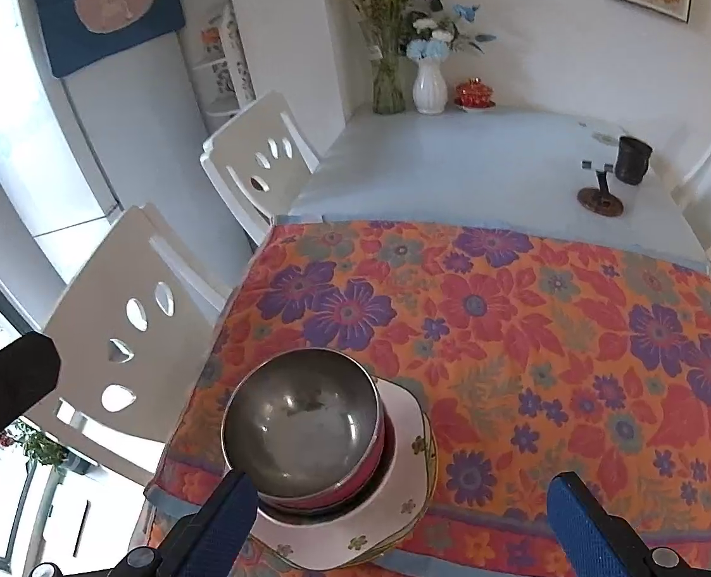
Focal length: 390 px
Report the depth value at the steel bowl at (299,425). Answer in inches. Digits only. 11.1
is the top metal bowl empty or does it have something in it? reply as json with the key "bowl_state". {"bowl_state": "empty"}
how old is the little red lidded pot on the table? i can't tell its age from the photo.
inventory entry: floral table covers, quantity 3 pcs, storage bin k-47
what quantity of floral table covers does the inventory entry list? the entry lists 3 pcs.
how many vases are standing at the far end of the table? there are two vases.
